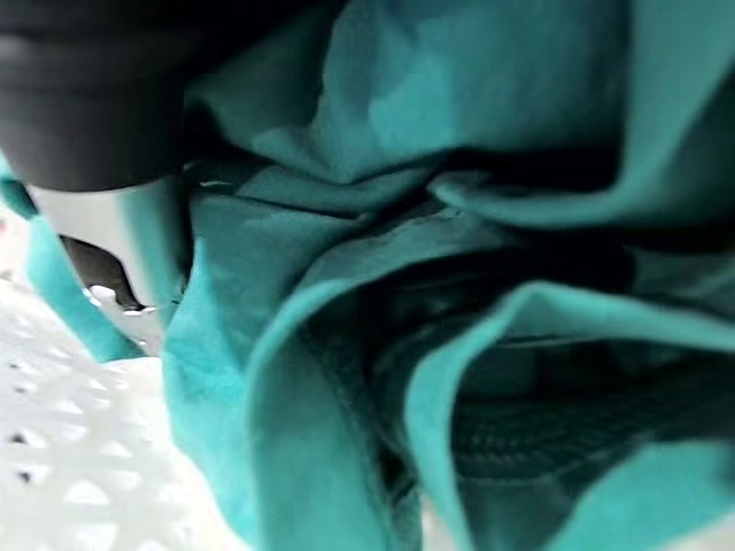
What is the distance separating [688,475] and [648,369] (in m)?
0.032

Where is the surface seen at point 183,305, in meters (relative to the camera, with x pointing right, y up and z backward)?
(-0.034, -0.003, -0.074)

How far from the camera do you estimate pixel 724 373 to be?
0.075m

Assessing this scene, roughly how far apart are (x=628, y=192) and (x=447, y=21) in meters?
0.046

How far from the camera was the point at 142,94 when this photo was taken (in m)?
0.065

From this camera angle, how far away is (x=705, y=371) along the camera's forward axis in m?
0.079

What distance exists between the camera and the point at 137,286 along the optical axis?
2.95 inches

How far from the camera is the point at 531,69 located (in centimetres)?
7.0

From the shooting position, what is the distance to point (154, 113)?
68mm

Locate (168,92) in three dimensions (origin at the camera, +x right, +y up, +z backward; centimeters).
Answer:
(-3.3, 3.7, -6.7)

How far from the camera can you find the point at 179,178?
7.2cm

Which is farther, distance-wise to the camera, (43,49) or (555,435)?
(555,435)

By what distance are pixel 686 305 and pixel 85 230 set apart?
4.37 inches

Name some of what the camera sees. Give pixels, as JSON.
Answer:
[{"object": "teal laundry", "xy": [459, 287]}]

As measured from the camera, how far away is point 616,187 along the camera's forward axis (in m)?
0.065

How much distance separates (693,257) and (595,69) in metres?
0.042

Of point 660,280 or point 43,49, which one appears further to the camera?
point 660,280
